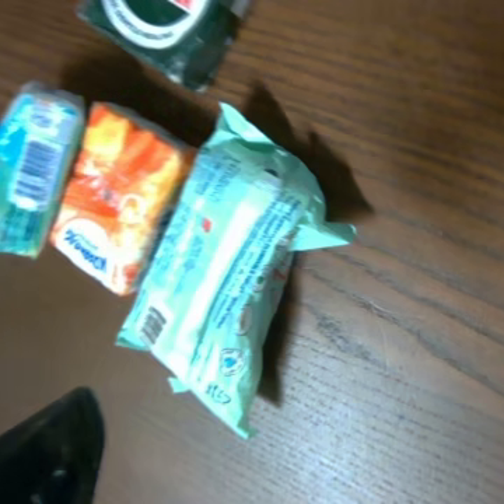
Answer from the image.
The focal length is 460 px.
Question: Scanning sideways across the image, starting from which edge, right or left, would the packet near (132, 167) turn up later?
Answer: right

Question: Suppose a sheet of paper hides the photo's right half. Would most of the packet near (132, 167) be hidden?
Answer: no

